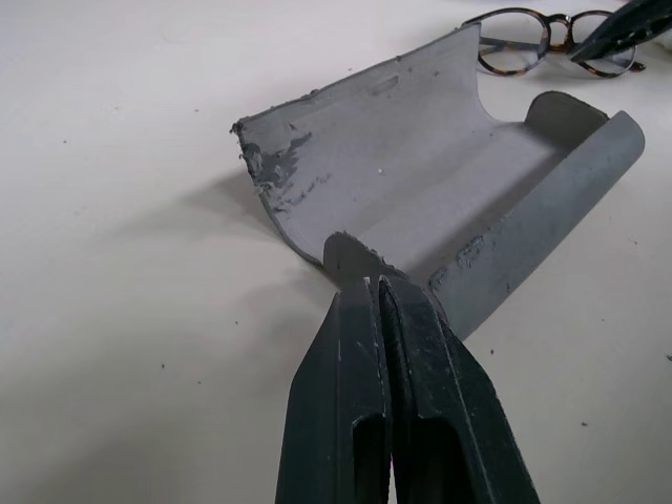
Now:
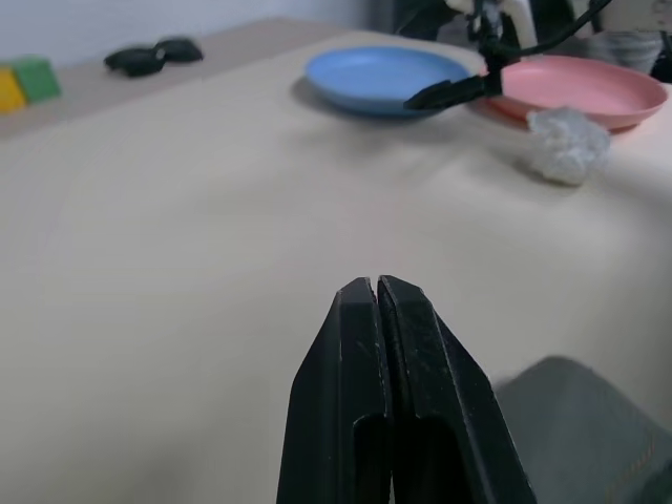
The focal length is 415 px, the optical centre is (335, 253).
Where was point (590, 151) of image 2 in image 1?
out of view
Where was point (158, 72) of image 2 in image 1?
out of view
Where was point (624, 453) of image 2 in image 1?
out of view
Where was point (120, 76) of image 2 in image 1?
out of view
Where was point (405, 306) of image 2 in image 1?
on the gripper
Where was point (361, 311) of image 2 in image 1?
on the gripper
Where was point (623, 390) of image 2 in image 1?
out of view
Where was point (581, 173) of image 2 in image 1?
out of view
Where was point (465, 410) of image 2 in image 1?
on the gripper
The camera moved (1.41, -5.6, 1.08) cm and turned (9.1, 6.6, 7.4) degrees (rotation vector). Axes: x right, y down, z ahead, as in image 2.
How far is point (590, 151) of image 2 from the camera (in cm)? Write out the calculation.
Same point in image 1: out of view, so can't triangulate
Estimated depth ≈ 30.8 cm
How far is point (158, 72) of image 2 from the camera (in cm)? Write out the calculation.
Same point in image 1: out of view, so can't triangulate
Estimated depth ≈ 54.1 cm
